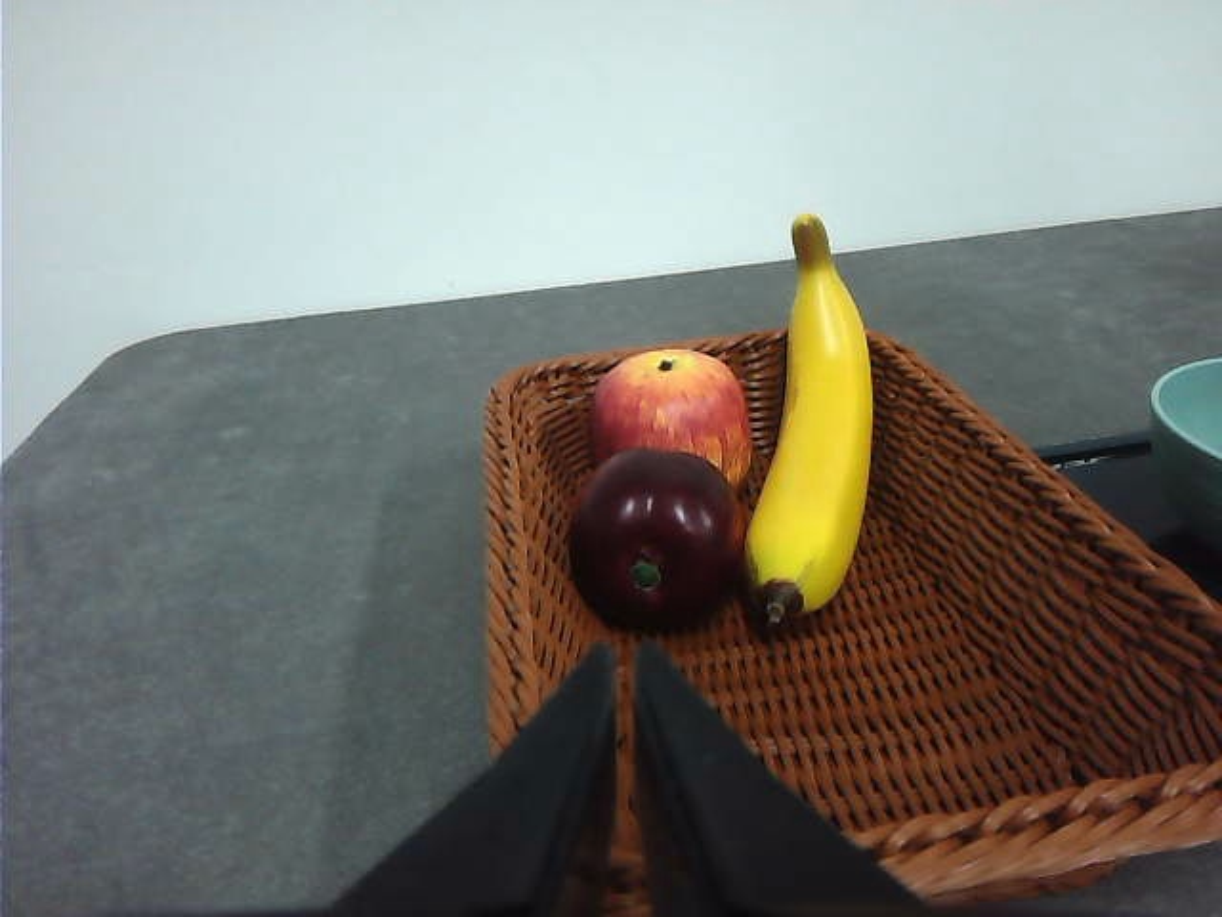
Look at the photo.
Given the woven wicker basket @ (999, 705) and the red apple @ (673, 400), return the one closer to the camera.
The woven wicker basket is the nearer one.

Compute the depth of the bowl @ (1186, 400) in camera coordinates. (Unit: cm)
It's roughly 36.0 centimetres from the lens.

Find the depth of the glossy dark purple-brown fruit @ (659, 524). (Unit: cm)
It's roughly 29.4 centimetres from the lens.

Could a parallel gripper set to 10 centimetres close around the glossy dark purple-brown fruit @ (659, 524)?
Yes

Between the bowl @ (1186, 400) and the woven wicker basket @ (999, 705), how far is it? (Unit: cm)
Somewhere around 17.4 centimetres.

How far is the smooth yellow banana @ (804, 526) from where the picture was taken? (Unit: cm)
Looks like 30.2 centimetres.

